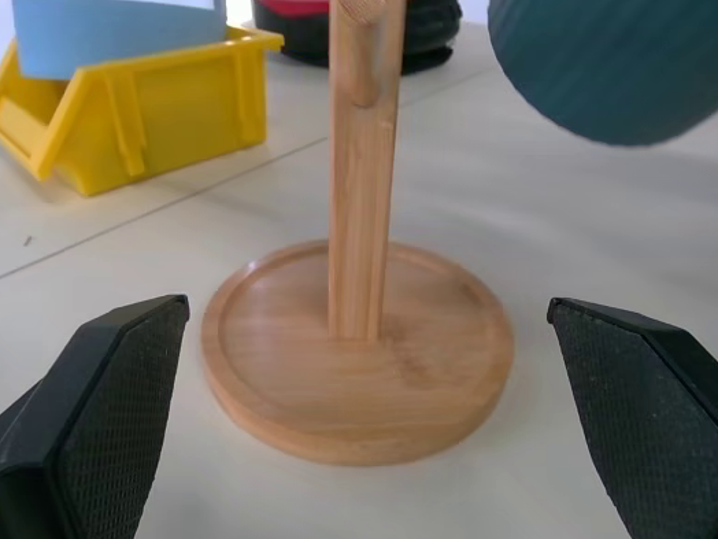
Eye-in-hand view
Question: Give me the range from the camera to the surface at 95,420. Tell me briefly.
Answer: Around 6.3 cm.

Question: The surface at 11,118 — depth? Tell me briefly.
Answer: The camera is 34.5 cm from the surface at 11,118.

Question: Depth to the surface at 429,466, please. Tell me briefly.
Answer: Close to 18.9 cm.

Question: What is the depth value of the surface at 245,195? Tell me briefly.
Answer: Somewhere near 34.9 cm.

